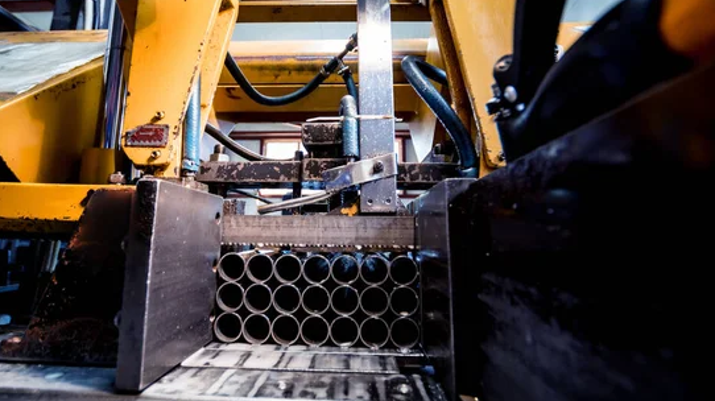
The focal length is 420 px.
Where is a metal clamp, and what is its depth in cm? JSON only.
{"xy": [360, 173], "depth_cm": 57.6}
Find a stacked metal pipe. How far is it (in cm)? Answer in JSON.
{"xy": [319, 298], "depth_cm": 56.4}
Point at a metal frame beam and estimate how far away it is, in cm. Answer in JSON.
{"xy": [376, 75], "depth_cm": 63.7}
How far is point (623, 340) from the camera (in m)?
0.24
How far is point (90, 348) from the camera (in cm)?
44.9
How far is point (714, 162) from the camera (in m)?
0.20
